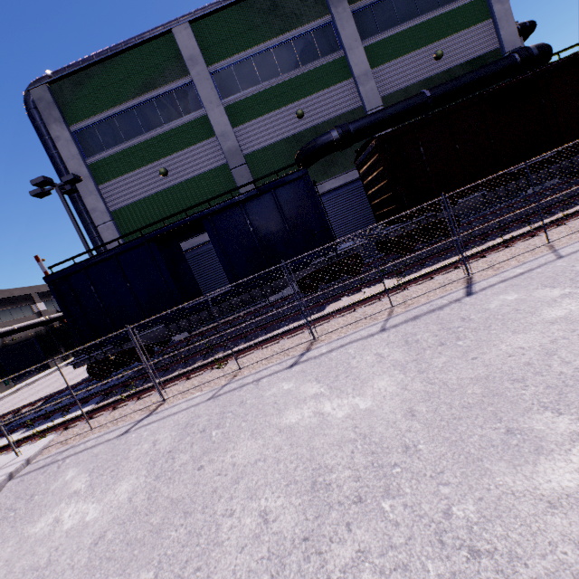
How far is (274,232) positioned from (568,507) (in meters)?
10.3

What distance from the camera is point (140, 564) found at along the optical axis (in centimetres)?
338

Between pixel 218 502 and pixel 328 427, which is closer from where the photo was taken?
pixel 218 502

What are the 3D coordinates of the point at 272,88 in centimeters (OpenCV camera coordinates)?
(-90, -1080, 1553)

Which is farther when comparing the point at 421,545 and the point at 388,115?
the point at 388,115

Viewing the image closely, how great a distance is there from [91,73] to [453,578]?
72.1 ft

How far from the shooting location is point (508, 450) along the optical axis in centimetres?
292

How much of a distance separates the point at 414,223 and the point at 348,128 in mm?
6305

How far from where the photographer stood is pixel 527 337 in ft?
14.8

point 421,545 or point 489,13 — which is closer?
point 421,545

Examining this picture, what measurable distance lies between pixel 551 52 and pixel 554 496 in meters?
21.4

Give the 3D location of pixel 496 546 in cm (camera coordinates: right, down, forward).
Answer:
(159, 198, 222)

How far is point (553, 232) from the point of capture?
770cm

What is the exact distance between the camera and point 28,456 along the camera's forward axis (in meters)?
7.23

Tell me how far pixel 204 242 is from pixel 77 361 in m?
8.16

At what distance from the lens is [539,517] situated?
7.51 ft

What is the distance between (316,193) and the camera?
37.0 ft

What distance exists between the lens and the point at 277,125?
1577 cm

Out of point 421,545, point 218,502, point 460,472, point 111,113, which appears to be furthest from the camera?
point 111,113

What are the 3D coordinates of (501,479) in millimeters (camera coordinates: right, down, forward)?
(1967, 1757, 2684)

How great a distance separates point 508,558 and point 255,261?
10328 millimetres

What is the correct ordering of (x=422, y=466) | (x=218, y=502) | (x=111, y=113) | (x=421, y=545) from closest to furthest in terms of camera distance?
(x=421, y=545)
(x=422, y=466)
(x=218, y=502)
(x=111, y=113)

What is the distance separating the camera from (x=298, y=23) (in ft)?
49.9
